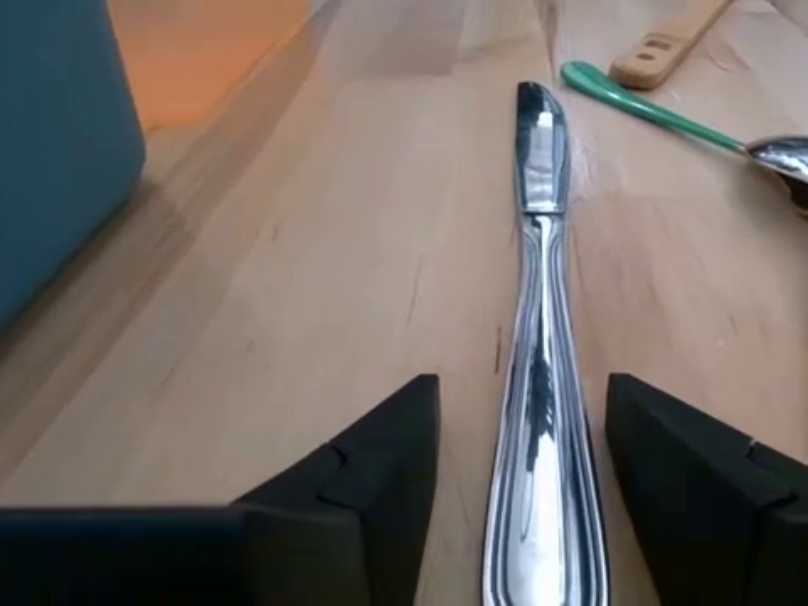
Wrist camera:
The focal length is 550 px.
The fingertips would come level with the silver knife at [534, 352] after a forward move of 0.5 in.
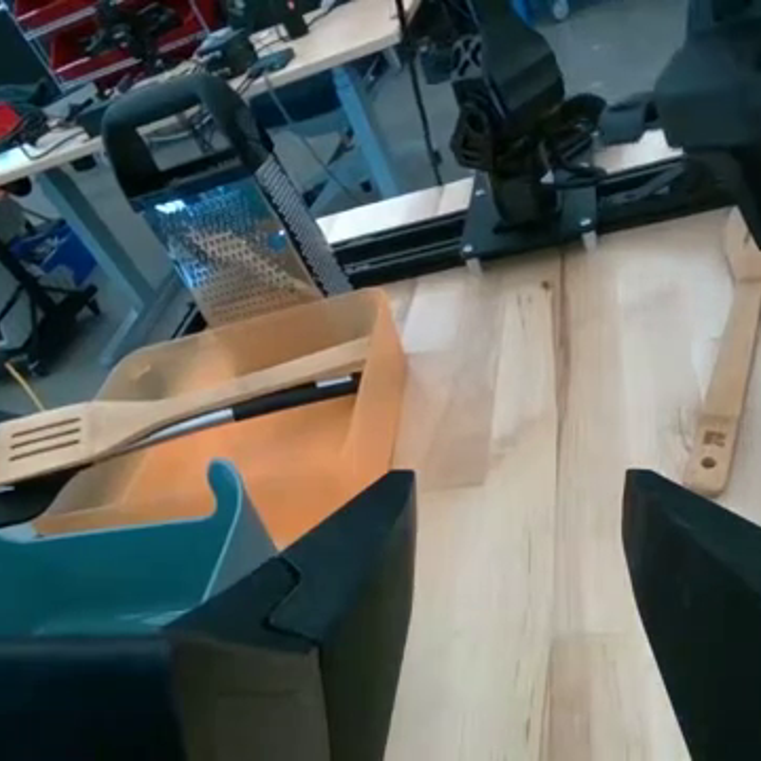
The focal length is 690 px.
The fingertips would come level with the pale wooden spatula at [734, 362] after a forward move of 12.9 in.
